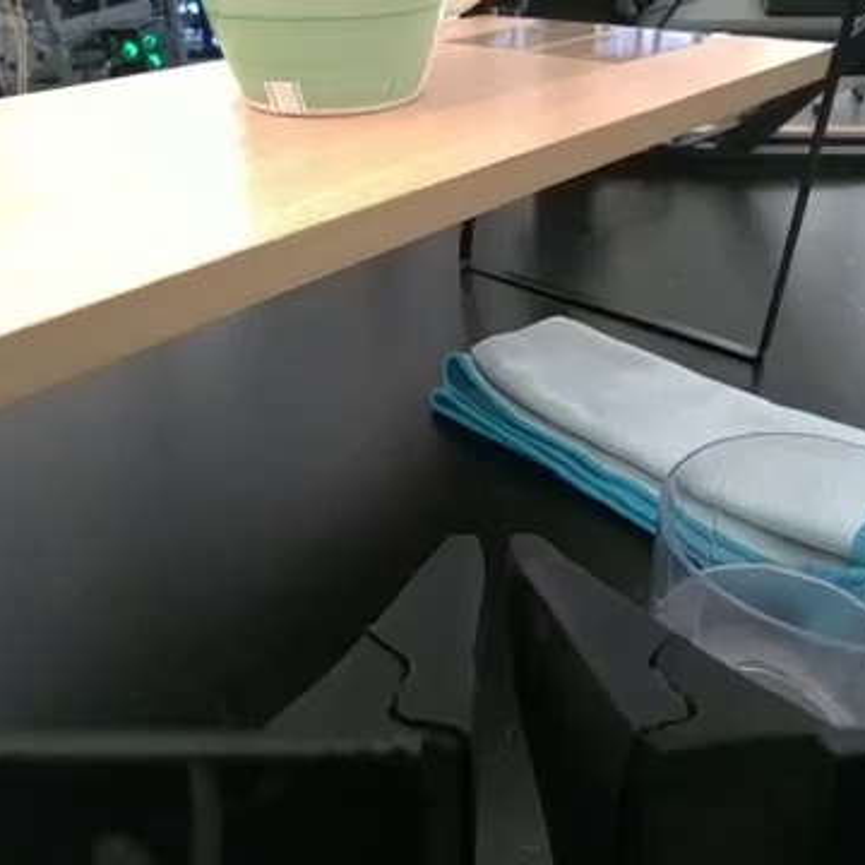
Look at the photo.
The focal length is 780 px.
Prompt: The green mug: how far above or below the gripper axis, as the wrist camera sees it?
Response: Up 0.085 m.

Prompt: Side of the green mug with respect to the end effector: left or right?
Response: Left.

Prompt: how far forward must the claw go to be level with the green mug
Response: 0.162 m.

Prompt: What's the spacing between the jaw tips and the light-blue cloth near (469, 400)?
Response: 0.251 m.

